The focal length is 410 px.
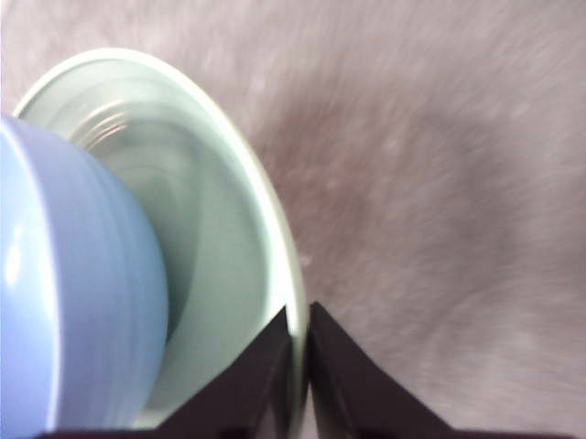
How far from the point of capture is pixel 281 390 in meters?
0.093

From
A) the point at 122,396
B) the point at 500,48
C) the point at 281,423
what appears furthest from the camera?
the point at 500,48

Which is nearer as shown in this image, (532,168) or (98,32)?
(532,168)

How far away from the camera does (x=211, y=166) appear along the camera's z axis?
154mm

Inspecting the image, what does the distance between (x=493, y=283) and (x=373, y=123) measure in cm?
11.8

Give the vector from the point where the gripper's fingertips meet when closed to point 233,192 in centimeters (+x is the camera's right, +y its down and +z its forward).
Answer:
(-2.5, -3.9, 2.7)

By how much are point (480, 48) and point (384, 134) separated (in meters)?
0.072

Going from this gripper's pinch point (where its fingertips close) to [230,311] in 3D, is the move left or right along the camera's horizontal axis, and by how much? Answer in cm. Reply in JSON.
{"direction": "left", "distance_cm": 2.6}

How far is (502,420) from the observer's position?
7.37 inches

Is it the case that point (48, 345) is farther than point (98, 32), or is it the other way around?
point (98, 32)

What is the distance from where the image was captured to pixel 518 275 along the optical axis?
0.199 meters

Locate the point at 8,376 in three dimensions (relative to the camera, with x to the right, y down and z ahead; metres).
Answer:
(-0.122, 0.066, 0.172)

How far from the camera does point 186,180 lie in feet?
0.533

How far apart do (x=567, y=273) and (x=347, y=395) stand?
6.38 inches

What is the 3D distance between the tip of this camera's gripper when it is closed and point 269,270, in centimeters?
2.4

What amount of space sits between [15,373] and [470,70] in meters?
0.272

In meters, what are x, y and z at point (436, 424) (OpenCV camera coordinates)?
(0.022, 0.033, 0.067)

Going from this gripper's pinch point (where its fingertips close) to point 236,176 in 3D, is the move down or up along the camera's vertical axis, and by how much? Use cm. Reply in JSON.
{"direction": "up", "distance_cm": 4.5}

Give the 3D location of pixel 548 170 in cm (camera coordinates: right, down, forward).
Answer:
(12.3, -2.4, 20.5)

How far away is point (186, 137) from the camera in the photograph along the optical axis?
15.8 centimetres

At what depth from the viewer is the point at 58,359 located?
3.83 inches

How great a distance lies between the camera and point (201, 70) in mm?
354

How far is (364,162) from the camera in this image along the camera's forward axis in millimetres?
255

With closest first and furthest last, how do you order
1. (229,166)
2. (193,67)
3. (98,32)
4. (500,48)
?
(229,166) < (500,48) < (193,67) < (98,32)

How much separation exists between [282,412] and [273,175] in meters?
0.204

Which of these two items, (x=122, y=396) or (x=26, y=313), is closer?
(x=122, y=396)

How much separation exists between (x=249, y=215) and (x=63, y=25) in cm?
50.7
